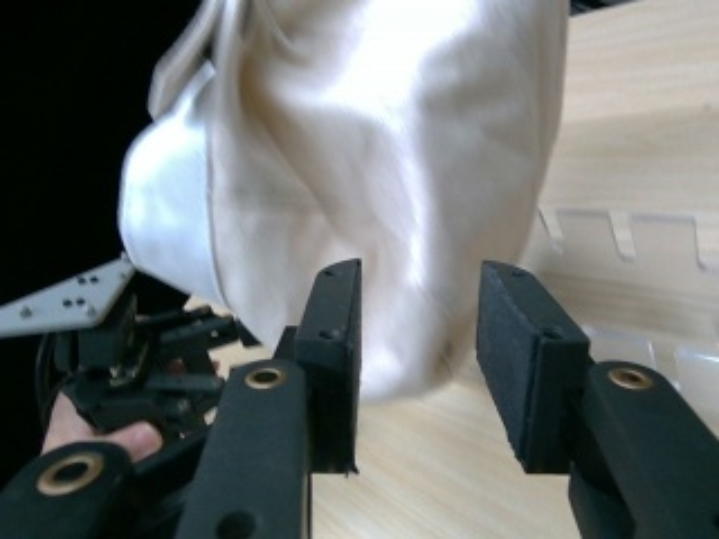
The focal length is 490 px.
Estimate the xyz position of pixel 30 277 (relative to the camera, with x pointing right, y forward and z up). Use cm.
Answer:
(-70.2, 106.2, -1.7)

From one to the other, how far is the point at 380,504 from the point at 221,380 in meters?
0.126

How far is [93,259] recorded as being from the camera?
3.754 ft

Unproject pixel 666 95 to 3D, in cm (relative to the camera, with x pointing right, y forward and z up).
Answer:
(22.1, 34.1, 12.6)

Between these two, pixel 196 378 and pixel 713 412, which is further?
pixel 196 378

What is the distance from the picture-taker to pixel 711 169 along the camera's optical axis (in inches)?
11.40

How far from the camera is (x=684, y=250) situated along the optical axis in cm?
24.0

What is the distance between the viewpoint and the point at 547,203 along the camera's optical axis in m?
0.353

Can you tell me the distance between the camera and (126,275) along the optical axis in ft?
1.091

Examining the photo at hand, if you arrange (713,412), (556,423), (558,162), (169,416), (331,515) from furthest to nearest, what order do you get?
(558,162), (331,515), (169,416), (713,412), (556,423)

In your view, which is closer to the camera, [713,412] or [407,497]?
[713,412]

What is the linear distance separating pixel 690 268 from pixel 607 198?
9.1cm

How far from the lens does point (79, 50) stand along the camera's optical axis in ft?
3.478

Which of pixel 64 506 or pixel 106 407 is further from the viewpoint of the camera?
pixel 106 407

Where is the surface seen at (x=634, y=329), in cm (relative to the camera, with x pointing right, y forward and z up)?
(15.3, 26.5, -3.3)

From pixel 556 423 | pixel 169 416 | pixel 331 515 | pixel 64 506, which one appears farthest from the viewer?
pixel 331 515

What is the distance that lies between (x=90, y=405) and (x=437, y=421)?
0.681ft

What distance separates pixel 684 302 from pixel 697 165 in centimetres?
10.0

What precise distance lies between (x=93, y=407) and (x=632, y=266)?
320 mm

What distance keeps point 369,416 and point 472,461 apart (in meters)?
0.087

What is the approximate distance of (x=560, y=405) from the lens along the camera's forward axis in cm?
7.5

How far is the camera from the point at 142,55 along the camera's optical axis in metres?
1.152

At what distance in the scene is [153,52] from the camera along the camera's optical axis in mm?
1167
